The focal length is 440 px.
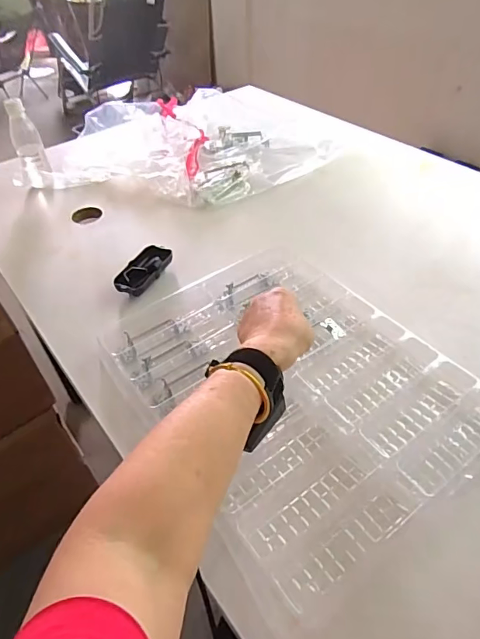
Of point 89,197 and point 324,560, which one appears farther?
point 89,197

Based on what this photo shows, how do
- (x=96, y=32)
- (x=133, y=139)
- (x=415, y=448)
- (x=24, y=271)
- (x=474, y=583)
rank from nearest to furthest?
1. (x=474, y=583)
2. (x=415, y=448)
3. (x=24, y=271)
4. (x=133, y=139)
5. (x=96, y=32)

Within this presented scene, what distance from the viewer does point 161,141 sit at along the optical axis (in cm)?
103.1

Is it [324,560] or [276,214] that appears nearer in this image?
[324,560]

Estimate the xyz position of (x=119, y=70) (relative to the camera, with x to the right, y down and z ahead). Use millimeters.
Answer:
(-620, -1279, 2282)

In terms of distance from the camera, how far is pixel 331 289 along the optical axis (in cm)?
67.6

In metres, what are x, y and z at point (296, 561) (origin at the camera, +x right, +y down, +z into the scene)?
(0.054, 0.231, 0.422)

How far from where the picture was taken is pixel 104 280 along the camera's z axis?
73.3 cm

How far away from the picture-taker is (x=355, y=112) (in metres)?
1.906

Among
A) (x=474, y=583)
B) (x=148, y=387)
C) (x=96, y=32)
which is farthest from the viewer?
(x=96, y=32)

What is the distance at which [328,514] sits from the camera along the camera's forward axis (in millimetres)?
449

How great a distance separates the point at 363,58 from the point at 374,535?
187.2 centimetres

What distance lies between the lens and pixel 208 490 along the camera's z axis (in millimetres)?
323

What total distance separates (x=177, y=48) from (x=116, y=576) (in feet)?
8.992

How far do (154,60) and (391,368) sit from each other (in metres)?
2.331

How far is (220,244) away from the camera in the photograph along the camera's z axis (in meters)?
0.799

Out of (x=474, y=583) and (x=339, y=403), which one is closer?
(x=474, y=583)

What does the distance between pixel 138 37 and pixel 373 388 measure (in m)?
2.287

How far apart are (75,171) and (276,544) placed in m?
0.855

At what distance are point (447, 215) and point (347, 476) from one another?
581 millimetres

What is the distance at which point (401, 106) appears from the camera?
1784 millimetres

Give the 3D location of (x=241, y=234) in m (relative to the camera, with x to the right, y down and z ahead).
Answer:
(0.002, -0.158, 0.827)

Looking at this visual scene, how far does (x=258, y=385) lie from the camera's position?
39.2 centimetres
